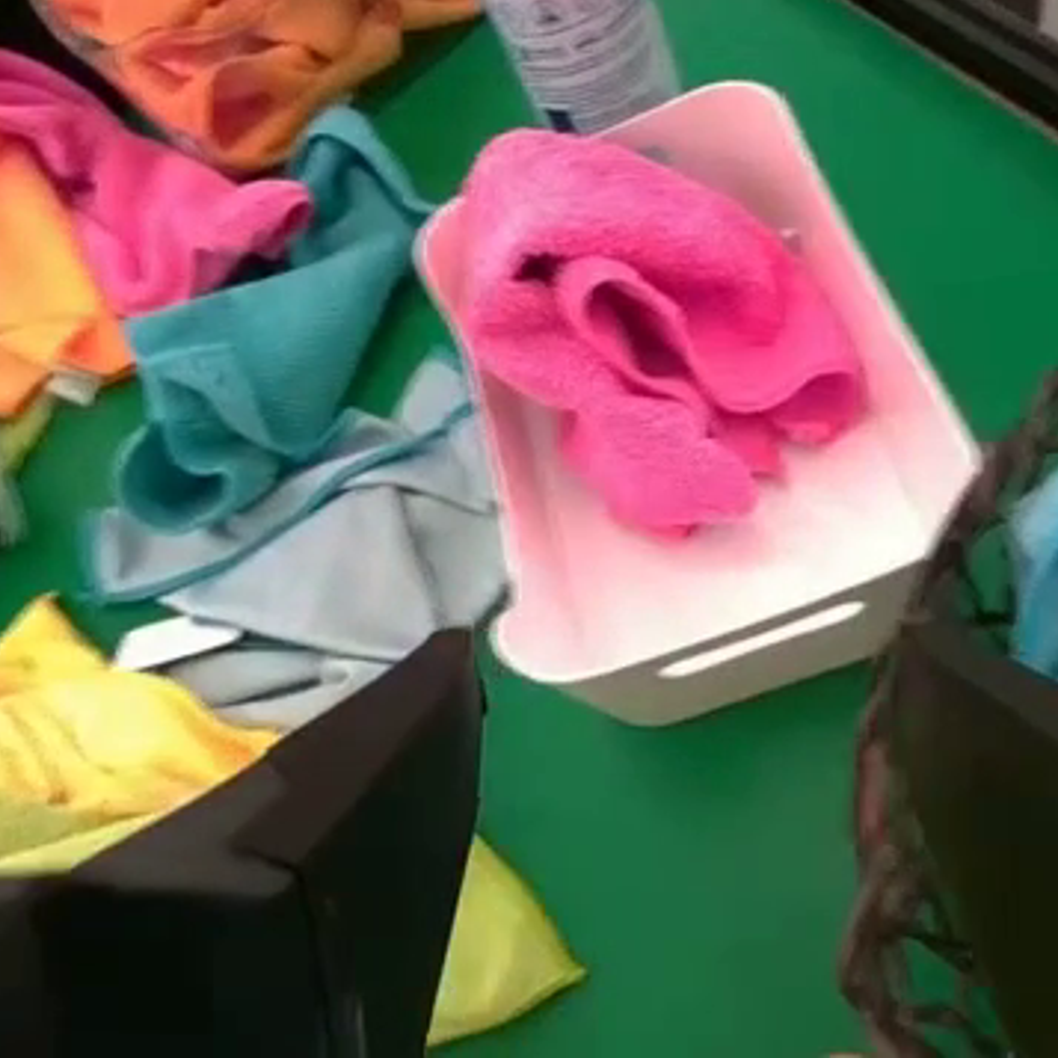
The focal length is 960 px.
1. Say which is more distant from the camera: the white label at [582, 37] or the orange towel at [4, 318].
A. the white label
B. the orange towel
B
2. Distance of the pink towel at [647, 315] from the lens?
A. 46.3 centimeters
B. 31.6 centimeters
B
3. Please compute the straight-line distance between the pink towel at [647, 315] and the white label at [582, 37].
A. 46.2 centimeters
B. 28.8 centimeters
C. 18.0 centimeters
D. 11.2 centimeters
D
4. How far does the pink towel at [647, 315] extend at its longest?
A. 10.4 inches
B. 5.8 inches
B
